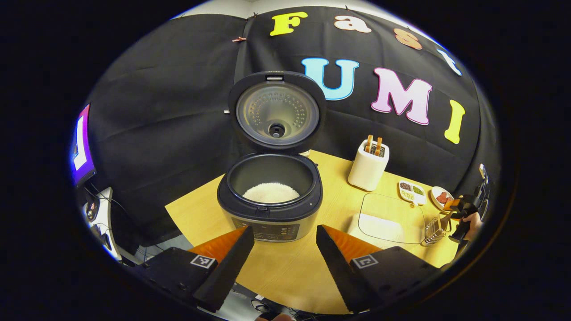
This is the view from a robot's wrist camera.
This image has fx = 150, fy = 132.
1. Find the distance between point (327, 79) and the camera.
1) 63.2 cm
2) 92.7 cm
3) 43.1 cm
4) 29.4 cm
1)
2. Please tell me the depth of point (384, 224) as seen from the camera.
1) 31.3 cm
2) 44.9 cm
1)
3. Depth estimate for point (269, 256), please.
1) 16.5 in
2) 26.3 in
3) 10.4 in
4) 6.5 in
3)
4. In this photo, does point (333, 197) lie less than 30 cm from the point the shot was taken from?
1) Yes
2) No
2)
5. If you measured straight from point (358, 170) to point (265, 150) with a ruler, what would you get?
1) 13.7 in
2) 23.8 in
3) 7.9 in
1)
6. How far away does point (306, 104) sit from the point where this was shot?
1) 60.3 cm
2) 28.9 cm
2)
